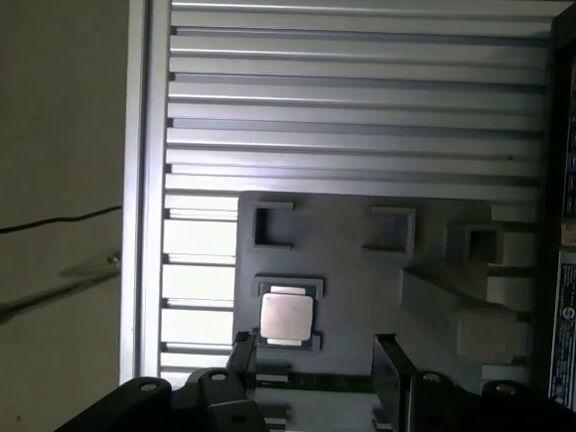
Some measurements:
**How distant is the surface at (163, 82) from the surface at (444, 278) (mm)? Roughly is fine.**
~297 millimeters

**how far between the surface at (567, 284) and the surface at (352, 240)
Measure in mm. Roughly is fine.**
~180 millimeters

**distance from the surface at (479, 23) to the surface at (268, 342) (mm)? Roughly is fine.**
~327 millimeters

